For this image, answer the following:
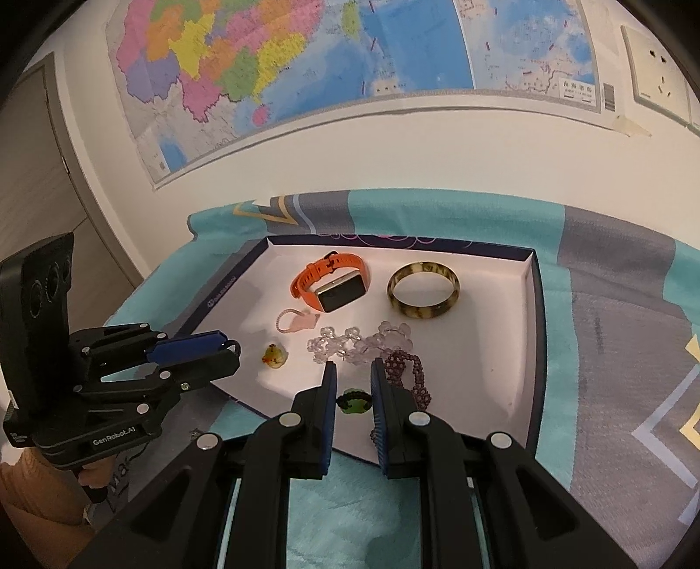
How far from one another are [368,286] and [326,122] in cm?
21.0

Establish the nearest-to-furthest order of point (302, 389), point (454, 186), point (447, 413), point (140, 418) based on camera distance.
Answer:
point (140, 418)
point (447, 413)
point (302, 389)
point (454, 186)

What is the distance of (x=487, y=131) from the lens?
20.1cm

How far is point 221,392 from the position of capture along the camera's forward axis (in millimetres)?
201

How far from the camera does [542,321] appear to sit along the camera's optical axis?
140 millimetres

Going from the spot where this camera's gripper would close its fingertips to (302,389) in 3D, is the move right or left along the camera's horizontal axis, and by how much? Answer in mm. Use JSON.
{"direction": "left", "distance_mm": 37}

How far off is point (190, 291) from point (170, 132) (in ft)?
1.222

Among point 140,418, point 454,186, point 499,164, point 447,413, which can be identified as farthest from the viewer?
point 454,186

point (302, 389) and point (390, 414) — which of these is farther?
point (302, 389)

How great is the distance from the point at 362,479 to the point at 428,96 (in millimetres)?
326

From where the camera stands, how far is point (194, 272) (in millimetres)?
382

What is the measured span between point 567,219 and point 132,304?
2.167 feet

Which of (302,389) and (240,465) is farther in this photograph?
(302,389)

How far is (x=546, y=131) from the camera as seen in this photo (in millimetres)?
166

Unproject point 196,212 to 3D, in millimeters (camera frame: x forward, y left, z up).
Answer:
(534, 368, 215)

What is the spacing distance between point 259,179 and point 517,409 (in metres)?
0.444

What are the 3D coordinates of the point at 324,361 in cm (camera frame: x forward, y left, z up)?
(19.9, 2.1, -4.5)

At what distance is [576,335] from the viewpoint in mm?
151

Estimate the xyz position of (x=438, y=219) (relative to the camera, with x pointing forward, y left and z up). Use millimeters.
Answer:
(277, -96, 92)

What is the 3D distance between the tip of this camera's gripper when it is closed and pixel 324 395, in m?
0.038

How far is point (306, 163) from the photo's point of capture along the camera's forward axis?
32.9 centimetres

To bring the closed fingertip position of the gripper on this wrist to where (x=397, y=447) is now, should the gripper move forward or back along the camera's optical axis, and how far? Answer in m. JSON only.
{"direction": "back", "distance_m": 0.058}

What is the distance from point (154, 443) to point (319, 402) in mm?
217

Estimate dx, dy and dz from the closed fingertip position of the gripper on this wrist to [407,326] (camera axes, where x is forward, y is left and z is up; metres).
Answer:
(0.072, -0.041, 0.018)

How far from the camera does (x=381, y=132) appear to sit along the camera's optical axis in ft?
0.839

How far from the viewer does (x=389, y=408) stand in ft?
0.280
